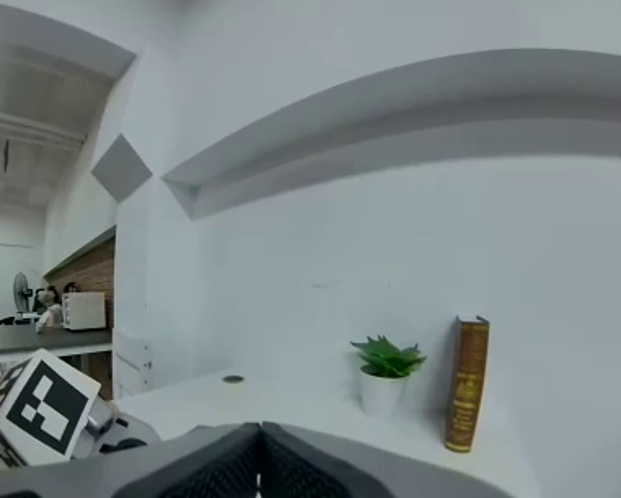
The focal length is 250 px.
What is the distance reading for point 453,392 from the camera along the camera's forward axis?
0.369m

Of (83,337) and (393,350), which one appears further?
(83,337)

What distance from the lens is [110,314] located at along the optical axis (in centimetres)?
137.7

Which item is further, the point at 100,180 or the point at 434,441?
the point at 100,180

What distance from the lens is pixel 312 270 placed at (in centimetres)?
68.8

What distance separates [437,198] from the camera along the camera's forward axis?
0.569m

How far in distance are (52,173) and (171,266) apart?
4.029 m

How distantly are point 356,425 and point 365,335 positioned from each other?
21.7cm

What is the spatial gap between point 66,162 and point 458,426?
464.6 centimetres

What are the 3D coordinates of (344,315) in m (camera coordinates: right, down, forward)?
(0.091, 0.168, 0.621)

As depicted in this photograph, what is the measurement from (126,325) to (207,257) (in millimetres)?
476

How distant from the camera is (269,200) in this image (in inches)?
31.50

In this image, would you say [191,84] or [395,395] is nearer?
[395,395]

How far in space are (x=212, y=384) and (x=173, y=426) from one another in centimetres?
24.8

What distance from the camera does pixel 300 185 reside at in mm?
751

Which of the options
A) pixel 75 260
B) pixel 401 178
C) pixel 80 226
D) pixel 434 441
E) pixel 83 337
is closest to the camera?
pixel 434 441

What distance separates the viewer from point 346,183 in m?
0.684

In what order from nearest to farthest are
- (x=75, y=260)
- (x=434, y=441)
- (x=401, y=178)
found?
(x=434, y=441)
(x=401, y=178)
(x=75, y=260)

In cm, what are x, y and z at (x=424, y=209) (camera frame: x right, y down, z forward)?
(26.5, -9.6, 57.8)

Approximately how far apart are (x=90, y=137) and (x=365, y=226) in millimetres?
2939

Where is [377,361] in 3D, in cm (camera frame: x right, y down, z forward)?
(14.8, 23.0, 48.5)

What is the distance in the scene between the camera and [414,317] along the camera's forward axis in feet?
1.786

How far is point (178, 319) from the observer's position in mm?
855
